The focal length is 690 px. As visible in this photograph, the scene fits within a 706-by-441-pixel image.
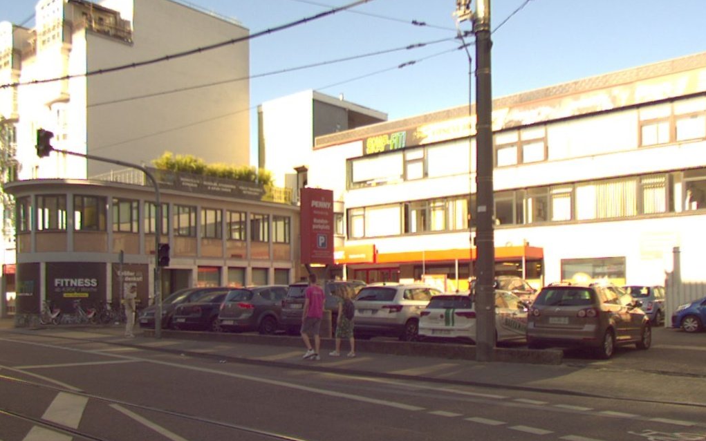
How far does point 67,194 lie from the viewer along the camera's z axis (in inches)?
1237

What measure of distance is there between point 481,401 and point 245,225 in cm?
2962

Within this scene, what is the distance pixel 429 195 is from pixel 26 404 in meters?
30.3

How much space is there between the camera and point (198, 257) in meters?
36.1

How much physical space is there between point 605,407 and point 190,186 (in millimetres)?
29861

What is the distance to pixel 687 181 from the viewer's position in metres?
32.2

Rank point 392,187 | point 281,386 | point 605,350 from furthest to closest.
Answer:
point 392,187 → point 605,350 → point 281,386

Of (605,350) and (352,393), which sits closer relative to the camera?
(352,393)

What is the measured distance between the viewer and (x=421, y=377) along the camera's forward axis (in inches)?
526

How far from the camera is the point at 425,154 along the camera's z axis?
1553 inches

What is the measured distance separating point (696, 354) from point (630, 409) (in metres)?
7.63

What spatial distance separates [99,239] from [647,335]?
24408 millimetres

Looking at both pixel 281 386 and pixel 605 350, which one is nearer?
pixel 281 386

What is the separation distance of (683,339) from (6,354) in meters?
20.5

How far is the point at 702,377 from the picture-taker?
12204 mm

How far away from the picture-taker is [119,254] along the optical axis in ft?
107

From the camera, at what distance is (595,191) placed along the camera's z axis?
33.3 m

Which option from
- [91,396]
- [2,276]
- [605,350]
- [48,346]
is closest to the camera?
[91,396]

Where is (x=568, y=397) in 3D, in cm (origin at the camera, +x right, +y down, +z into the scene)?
(341, 273, 1092)

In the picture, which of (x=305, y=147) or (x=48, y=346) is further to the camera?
(x=305, y=147)

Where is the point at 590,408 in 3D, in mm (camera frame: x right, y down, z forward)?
(3403, 2629, 9918)

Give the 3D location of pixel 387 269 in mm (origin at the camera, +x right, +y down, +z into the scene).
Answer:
(1848, 2592, 37709)

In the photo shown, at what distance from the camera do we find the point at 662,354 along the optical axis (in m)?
16.2
